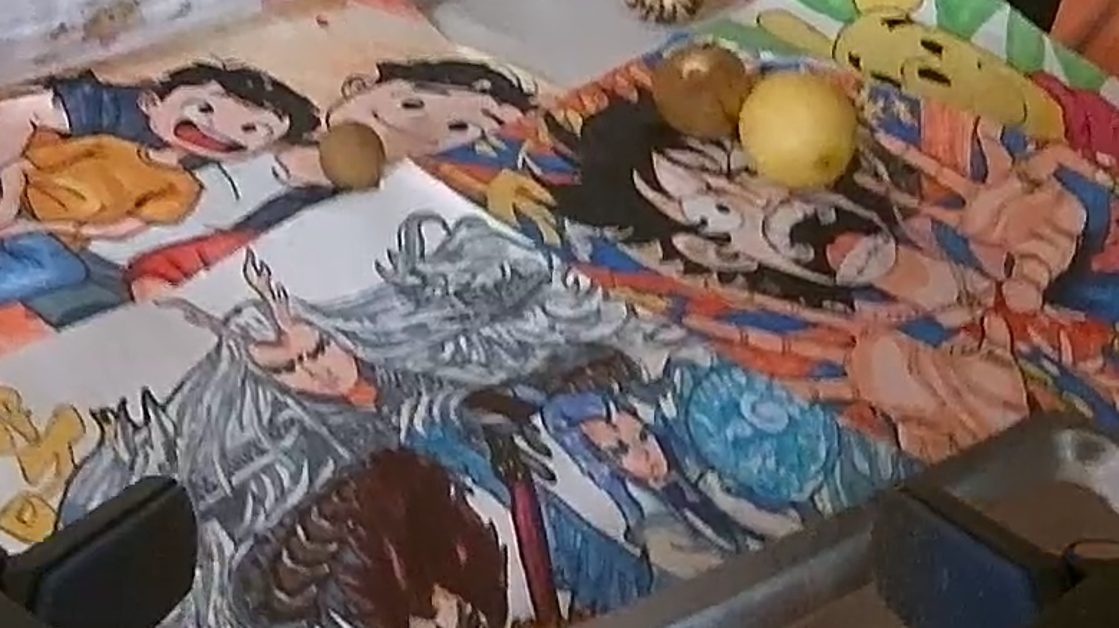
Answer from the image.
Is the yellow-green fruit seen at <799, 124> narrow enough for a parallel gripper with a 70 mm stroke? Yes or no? Yes.
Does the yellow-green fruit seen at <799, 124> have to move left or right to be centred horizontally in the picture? Left.
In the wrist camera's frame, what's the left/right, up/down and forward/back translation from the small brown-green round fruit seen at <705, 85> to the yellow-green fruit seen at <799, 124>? Right 38 mm, then down 21 mm, then back 32 mm.
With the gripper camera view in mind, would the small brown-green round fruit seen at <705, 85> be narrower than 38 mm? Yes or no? No.
